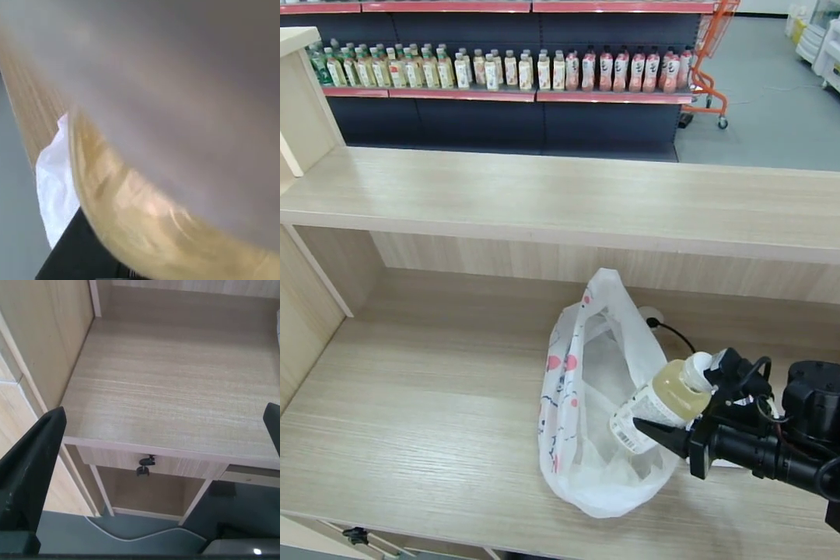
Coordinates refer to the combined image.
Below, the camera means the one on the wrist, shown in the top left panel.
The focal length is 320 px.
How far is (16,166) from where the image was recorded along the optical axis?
1344 mm

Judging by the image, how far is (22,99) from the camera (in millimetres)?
358

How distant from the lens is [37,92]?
13.90 inches

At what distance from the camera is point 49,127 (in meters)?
0.320

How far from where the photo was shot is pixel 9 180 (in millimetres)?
1320
